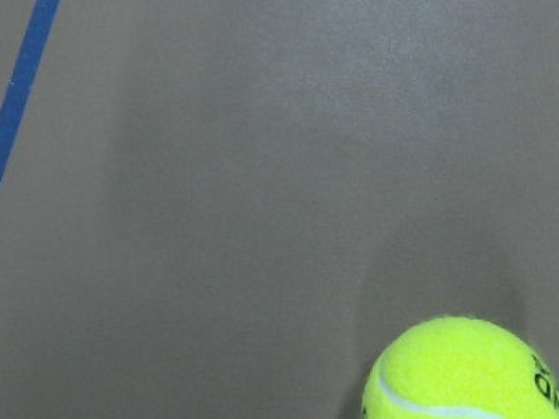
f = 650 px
[request] What's the 3D distance the spot at pixel (259, 324) to the spot at pixel (505, 80)? Reply in plain English.
[reply] The spot at pixel (259, 324) and the spot at pixel (505, 80) are 5.8 in apart.
[request] Which one is more in the foreground, the spot at pixel (436, 369) or the spot at pixel (259, 324)? Reply in plain English.
[reply] Between the spot at pixel (436, 369) and the spot at pixel (259, 324), the one more in the foreground is the spot at pixel (436, 369).
[request] Measure how far the spot at pixel (67, 149) and the spot at pixel (436, 369) are from each other. Reply in plain English.
[reply] As the crow flies, the spot at pixel (67, 149) to the spot at pixel (436, 369) is 6.8 in.
[request] What's the z-distance of the spot at pixel (210, 174) from the camera? Reply in plain English.
[reply] Seen from the camera, the spot at pixel (210, 174) lies at a depth of 10.8 in.
[request] Say the depth of the spot at pixel (505, 80). Reply in plain English.
[reply] The spot at pixel (505, 80) has a depth from the camera of 10.9 in.
[request] Is the spot at pixel (67, 149) out past 20 in from the camera? Yes or no?
[reply] no
